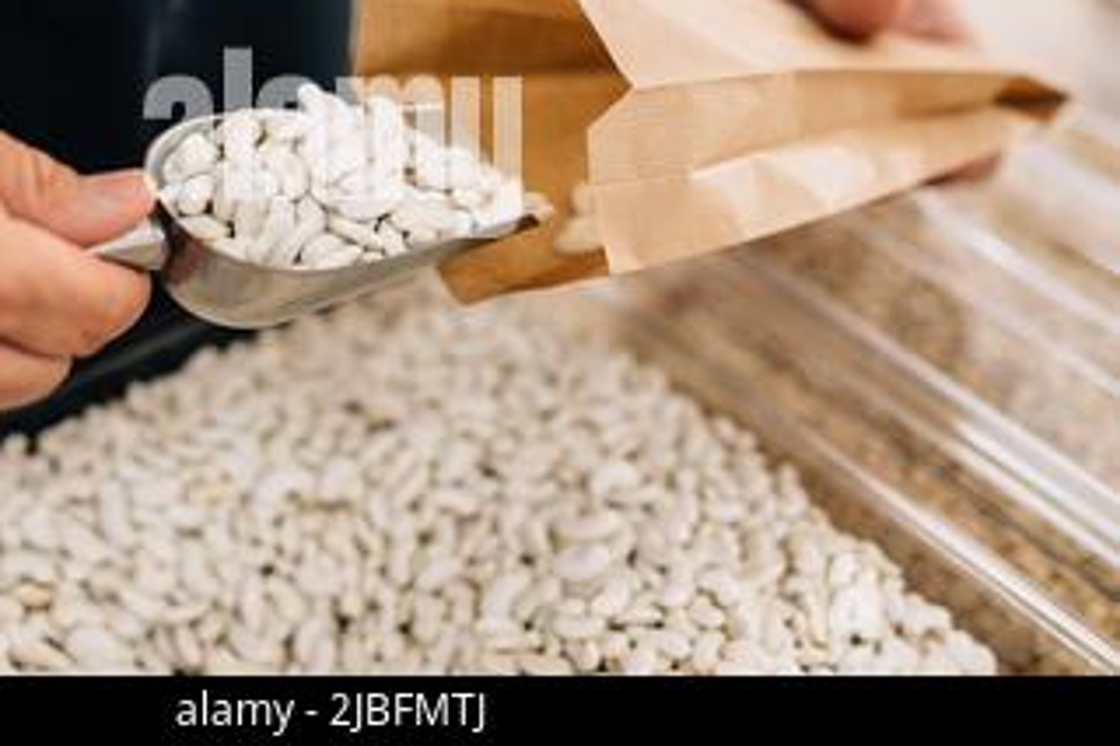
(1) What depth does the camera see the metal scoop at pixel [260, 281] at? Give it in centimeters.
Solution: around 80.1 cm
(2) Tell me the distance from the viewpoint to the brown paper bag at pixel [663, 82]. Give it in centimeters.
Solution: around 85.7 cm
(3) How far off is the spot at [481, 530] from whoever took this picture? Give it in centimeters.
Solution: around 94.2 cm
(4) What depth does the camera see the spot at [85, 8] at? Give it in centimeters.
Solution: around 91.7 cm
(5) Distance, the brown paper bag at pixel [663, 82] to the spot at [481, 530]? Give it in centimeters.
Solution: around 18.2 cm
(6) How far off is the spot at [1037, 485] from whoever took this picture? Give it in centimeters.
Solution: around 93.6 cm
